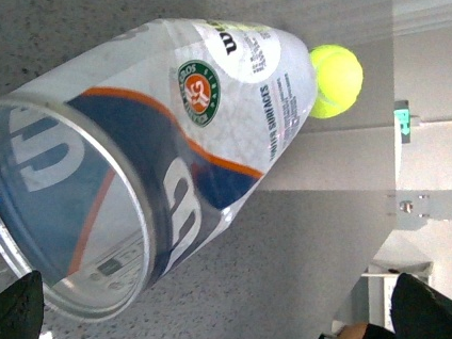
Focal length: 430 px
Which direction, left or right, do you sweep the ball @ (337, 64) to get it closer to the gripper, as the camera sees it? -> left
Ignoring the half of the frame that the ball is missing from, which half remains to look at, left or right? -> right
